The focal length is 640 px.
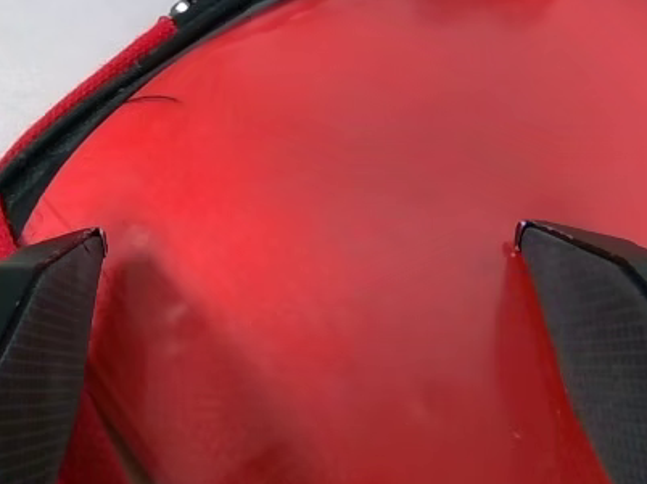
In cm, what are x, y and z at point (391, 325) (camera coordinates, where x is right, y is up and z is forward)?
(1.0, -1.3, 10.4)

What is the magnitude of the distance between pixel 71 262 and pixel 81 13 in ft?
0.304

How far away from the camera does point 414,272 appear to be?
0.107 meters

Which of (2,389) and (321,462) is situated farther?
(321,462)

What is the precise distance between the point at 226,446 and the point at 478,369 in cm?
4.0

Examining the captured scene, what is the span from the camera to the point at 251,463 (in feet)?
0.310

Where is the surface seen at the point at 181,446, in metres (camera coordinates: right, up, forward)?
(-0.021, -0.031, 0.095)

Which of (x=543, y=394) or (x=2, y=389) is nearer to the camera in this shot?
(x=2, y=389)

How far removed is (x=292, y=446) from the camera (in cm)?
9.6

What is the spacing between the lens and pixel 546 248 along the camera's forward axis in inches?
3.84

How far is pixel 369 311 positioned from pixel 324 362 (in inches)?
0.44

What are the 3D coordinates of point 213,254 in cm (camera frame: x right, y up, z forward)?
(-1.9, -0.2, 10.6)

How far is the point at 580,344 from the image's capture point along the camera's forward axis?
3.51 inches

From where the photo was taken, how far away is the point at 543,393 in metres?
0.099

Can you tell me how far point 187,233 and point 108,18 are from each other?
0.242 ft

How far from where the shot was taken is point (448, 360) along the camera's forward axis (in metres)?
0.102

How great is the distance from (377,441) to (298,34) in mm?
78

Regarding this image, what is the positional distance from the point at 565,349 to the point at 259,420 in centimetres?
4.4

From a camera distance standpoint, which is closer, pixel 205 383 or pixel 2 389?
pixel 2 389

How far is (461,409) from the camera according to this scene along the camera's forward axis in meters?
0.098

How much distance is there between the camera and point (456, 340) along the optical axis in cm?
10.3
